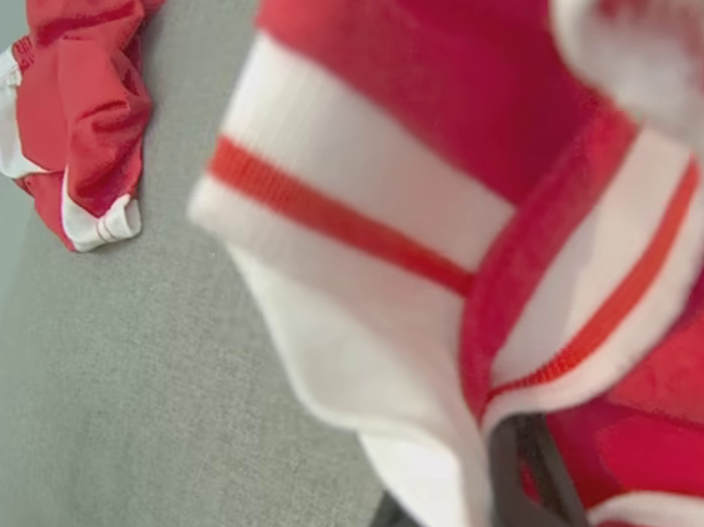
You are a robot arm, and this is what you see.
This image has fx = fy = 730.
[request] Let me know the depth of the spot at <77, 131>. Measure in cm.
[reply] about 36.9 cm
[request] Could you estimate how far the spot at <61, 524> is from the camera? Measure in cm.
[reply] about 34.6 cm
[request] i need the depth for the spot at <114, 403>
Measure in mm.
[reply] about 323 mm
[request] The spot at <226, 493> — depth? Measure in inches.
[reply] about 9.7 in
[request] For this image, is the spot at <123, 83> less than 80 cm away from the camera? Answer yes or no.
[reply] yes
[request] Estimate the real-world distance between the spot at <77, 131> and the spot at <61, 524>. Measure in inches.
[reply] about 7.2 in
